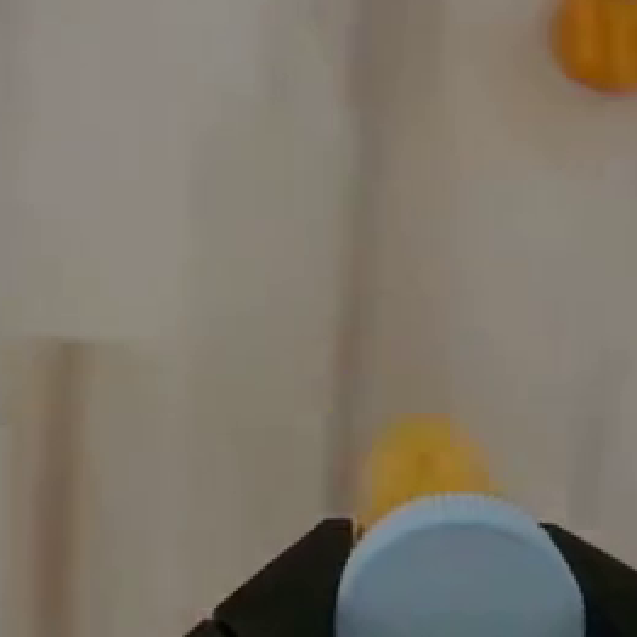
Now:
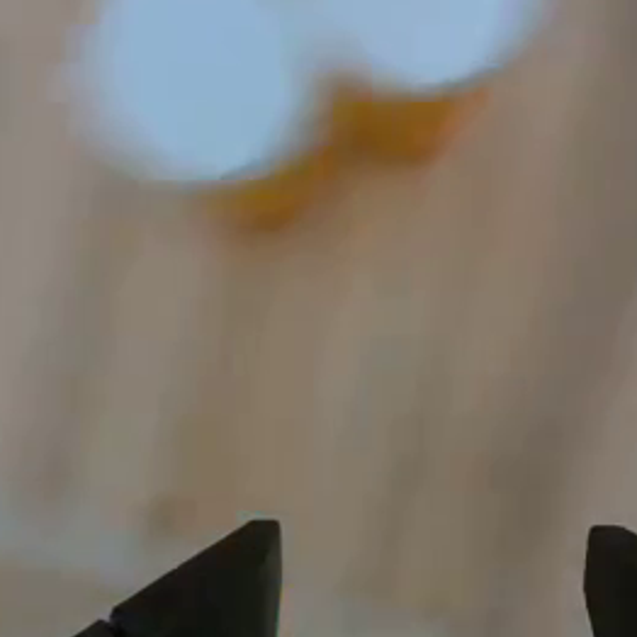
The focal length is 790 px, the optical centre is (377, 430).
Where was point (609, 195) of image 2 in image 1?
out of view
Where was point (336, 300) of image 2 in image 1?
out of view
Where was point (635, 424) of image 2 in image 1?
out of view
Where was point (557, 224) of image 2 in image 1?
out of view
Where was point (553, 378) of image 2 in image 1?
out of view
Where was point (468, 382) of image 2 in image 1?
out of view
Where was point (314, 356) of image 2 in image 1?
out of view
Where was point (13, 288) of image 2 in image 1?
out of view
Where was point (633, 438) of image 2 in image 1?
out of view
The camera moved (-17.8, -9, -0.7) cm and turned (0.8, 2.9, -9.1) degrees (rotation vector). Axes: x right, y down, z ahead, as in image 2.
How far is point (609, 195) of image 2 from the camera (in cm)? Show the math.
Same point in image 1: out of view, so can't triangulate
Depth ≈ 21.4 cm
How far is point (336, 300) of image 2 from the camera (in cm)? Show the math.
Same point in image 1: out of view, so can't triangulate
Depth ≈ 21.3 cm
